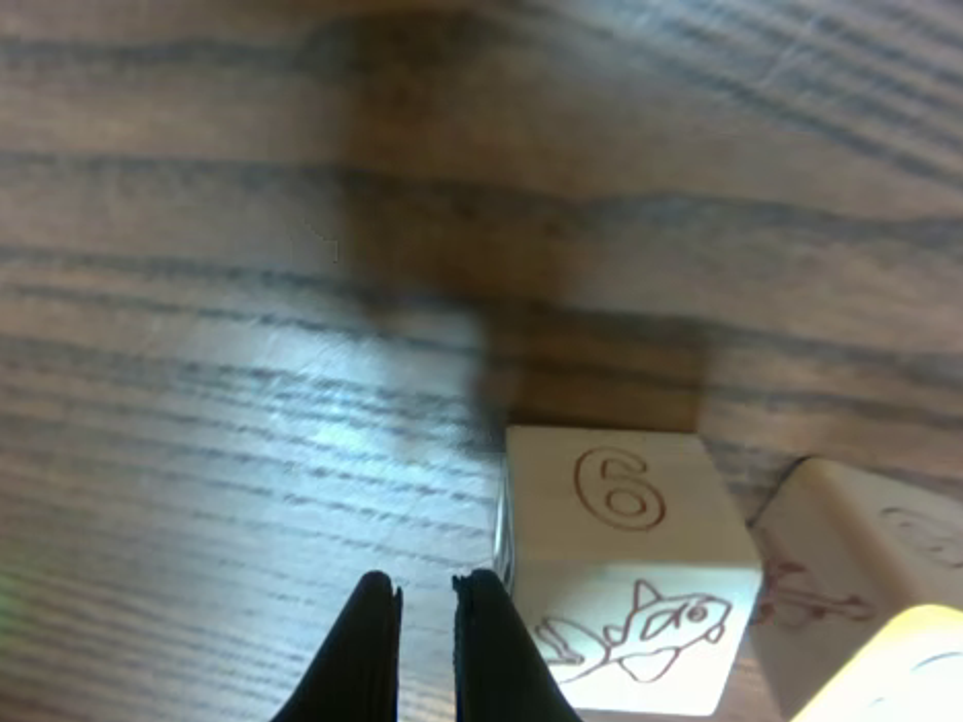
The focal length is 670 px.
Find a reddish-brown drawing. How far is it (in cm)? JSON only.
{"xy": [624, 502], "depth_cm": 9.2}
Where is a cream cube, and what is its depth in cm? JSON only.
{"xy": [912, 634], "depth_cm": 8.1}
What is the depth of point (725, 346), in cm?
9.8
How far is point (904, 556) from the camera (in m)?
0.086
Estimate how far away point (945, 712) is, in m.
0.088
